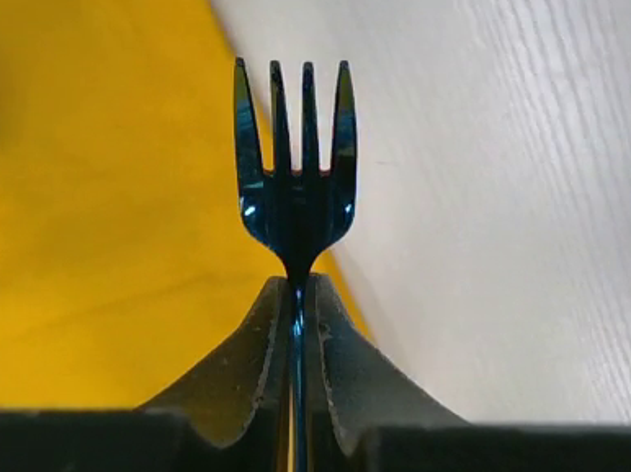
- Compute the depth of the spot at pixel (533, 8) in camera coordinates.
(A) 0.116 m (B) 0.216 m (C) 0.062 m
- B
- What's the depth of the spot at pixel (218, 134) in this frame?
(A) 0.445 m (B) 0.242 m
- B
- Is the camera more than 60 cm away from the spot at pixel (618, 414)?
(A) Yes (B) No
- B
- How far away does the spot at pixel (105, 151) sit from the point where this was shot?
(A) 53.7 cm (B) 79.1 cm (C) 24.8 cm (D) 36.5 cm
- C
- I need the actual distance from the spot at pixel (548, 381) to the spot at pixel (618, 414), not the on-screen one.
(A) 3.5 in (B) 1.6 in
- B
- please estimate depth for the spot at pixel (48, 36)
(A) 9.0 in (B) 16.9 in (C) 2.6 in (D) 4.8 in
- A
